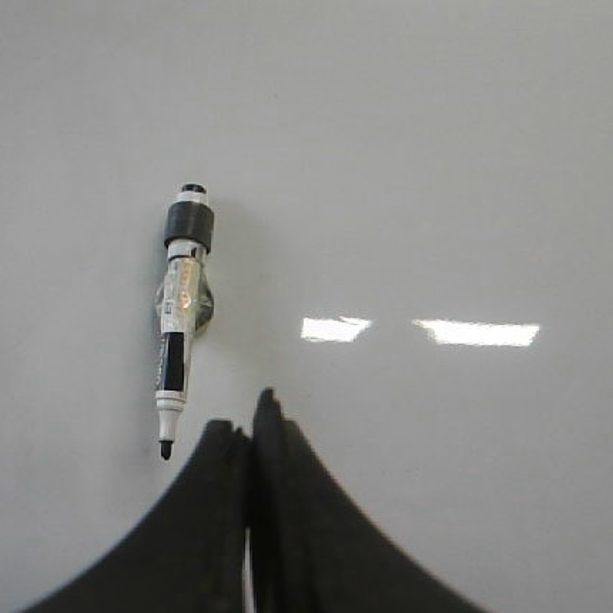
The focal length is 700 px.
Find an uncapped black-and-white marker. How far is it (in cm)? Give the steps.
Position in the image: (178, 320)
Opposite edges: (183, 410), (187, 184)
Span in the image = √((187 - 183)² + (410 - 184)²) = 226 px
Real span ≈ 11.5 cm
Depth = focal length × real span / span in the image = 700 × 11.5 / 226 = 35.6 cm
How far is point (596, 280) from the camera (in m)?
0.364
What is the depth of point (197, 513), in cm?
9.0
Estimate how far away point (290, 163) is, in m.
0.374
